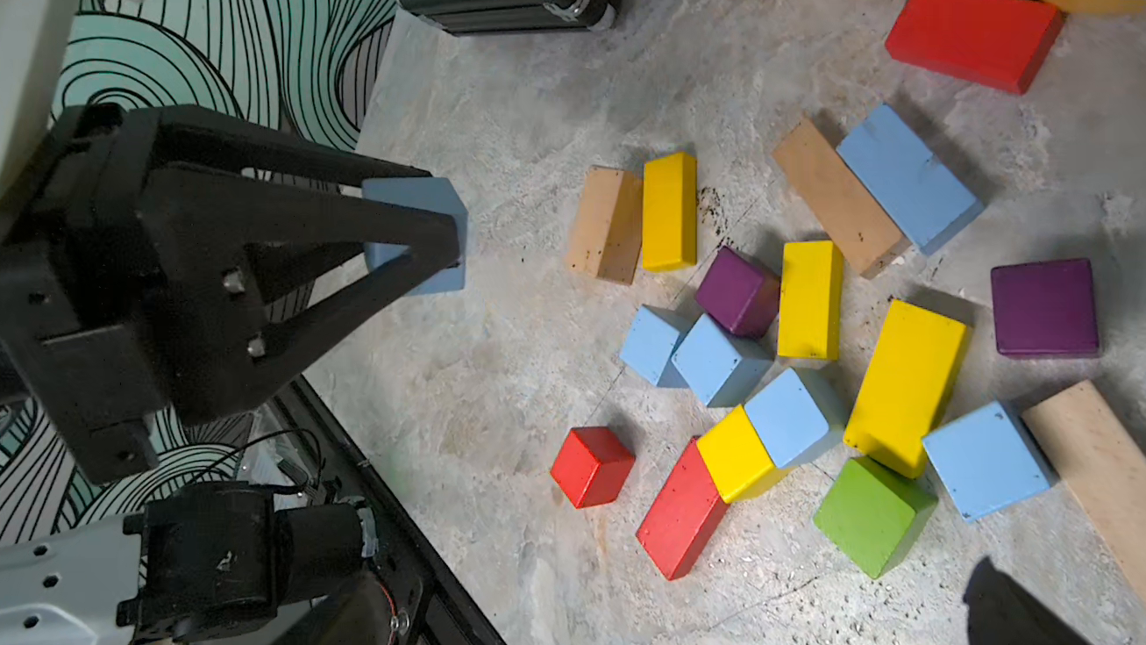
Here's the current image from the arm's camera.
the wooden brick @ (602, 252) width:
4 centimetres
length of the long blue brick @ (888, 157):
6 centimetres
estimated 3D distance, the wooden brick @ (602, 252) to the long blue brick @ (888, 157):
16 centimetres
